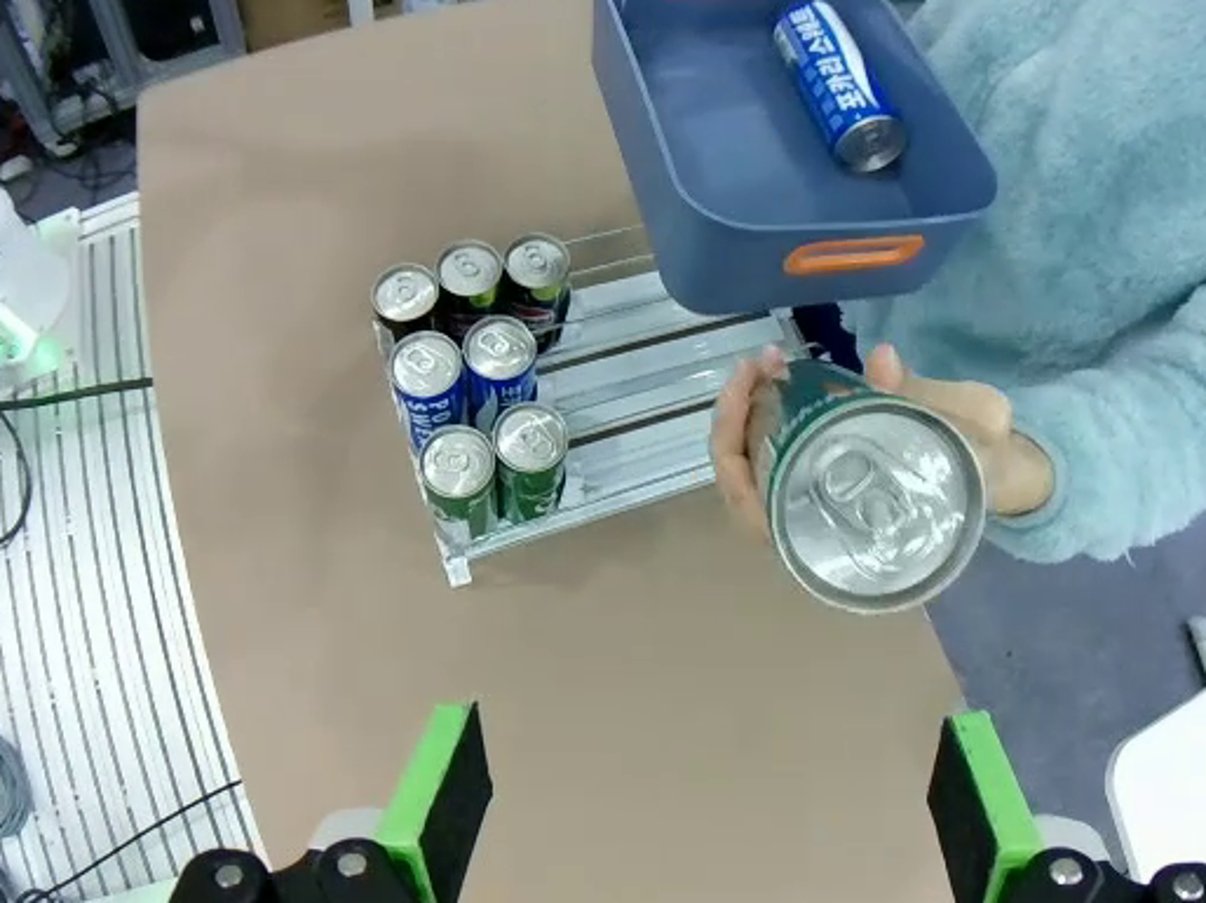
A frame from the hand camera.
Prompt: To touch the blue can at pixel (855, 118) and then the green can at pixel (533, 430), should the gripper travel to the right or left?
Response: left

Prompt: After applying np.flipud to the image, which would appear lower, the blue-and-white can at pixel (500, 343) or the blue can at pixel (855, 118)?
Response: the blue can

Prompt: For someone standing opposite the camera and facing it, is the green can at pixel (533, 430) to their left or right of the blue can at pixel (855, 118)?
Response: right

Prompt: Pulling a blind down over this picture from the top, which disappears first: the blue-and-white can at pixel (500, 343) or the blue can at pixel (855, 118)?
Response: the blue can

